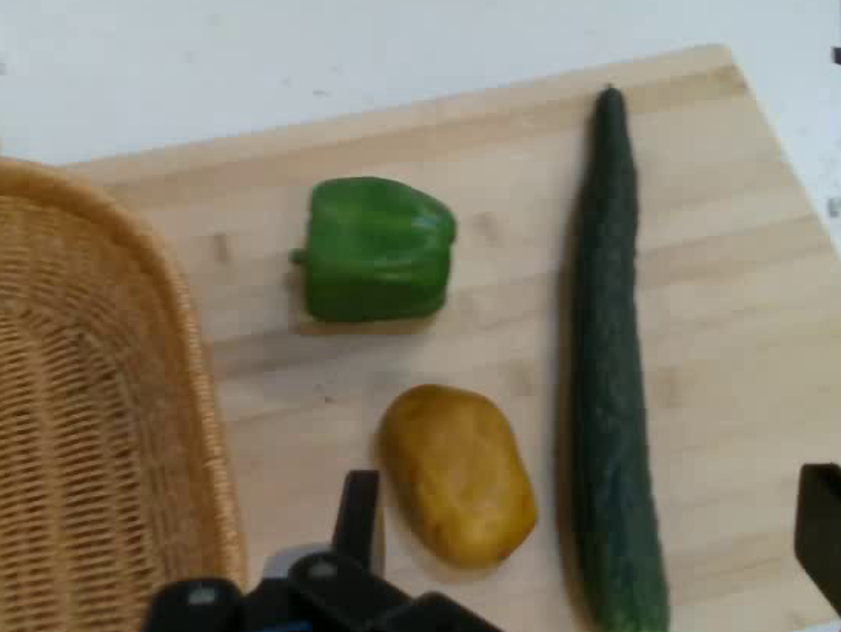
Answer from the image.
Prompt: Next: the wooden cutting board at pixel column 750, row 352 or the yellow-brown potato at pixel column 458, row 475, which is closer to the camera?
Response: The yellow-brown potato.

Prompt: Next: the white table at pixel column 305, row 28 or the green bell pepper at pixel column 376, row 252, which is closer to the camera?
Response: The green bell pepper.

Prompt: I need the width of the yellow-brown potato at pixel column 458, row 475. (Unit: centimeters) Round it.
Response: 6 centimeters.

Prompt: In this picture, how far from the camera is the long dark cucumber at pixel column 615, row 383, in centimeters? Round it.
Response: 46 centimeters.

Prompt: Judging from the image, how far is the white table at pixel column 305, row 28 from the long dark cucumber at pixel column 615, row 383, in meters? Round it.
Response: 0.34 meters.

